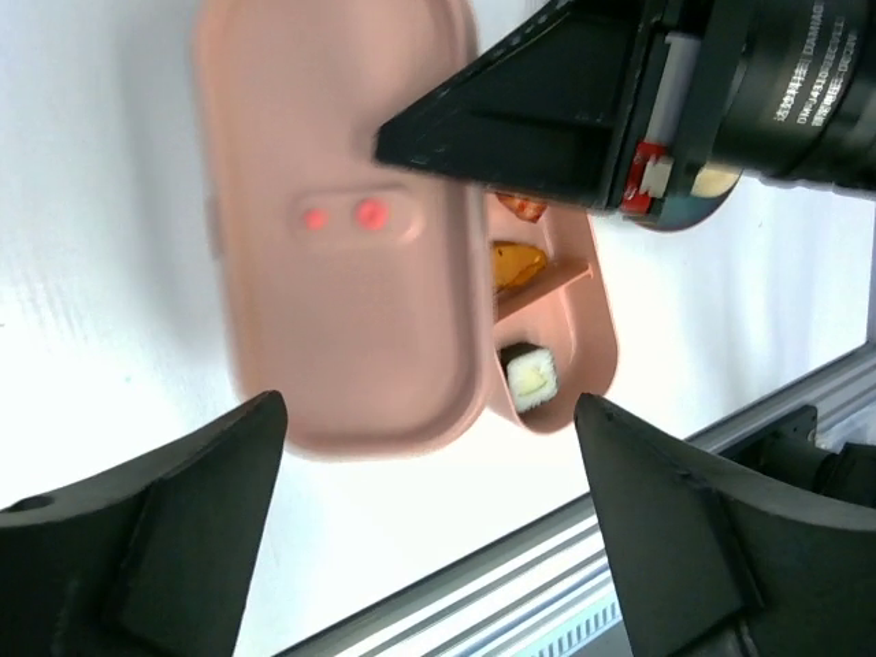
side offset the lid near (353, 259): left 31 mm
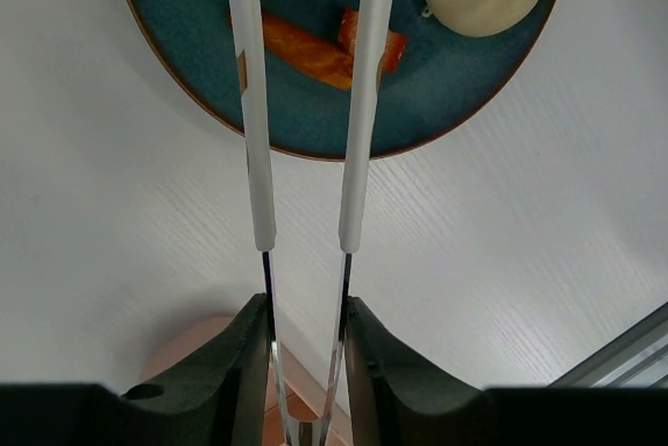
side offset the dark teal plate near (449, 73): right 73 mm
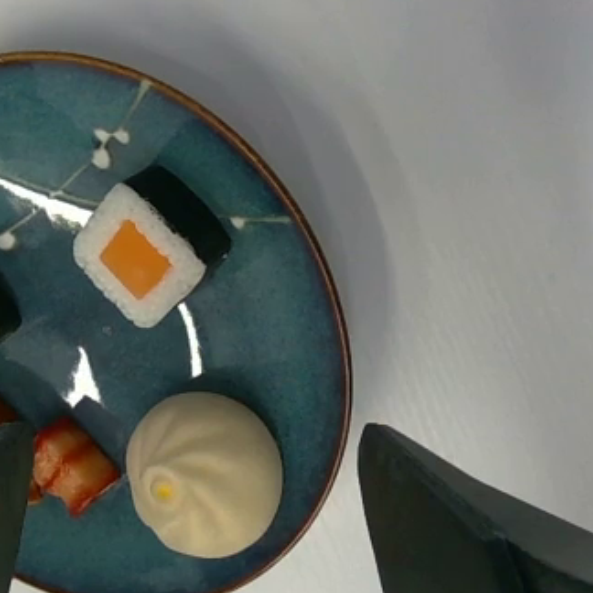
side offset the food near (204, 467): right 3 mm
